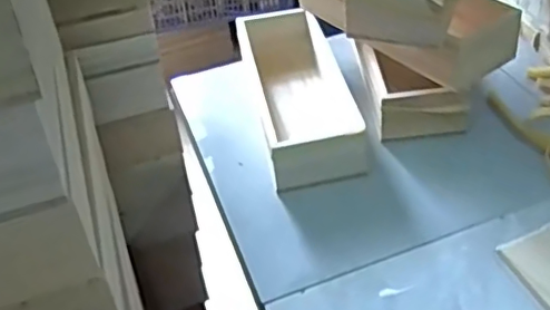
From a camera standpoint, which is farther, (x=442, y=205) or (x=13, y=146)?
(x=442, y=205)

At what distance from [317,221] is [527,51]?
0.409 meters

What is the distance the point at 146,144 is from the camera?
0.736m

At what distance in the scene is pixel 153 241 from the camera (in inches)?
32.30

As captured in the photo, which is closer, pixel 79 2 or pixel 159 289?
pixel 79 2

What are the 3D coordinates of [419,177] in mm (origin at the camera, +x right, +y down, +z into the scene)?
(154, 24, 700)

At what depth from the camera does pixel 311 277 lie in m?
0.619

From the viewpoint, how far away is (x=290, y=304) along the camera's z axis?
1.965 ft

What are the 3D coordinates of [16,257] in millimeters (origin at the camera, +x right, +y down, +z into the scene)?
(-133, 52, 352)

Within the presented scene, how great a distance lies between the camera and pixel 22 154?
316 millimetres

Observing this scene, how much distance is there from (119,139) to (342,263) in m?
0.271

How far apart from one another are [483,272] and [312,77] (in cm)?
35.9

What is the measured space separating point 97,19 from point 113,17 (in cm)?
1.6

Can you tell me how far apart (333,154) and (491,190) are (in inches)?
6.59

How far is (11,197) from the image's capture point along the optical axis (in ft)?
1.084

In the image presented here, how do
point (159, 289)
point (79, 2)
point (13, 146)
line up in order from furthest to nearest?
point (159, 289) > point (79, 2) > point (13, 146)

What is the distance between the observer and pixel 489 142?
2.411ft

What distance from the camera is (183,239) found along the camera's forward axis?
2.777 feet

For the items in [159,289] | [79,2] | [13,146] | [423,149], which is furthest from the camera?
[159,289]

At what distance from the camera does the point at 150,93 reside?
0.708 metres

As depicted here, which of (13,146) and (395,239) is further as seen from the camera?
(395,239)

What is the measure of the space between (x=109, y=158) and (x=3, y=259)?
0.369m

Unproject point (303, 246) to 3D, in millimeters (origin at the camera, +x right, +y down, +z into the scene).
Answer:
(28, 88, 646)
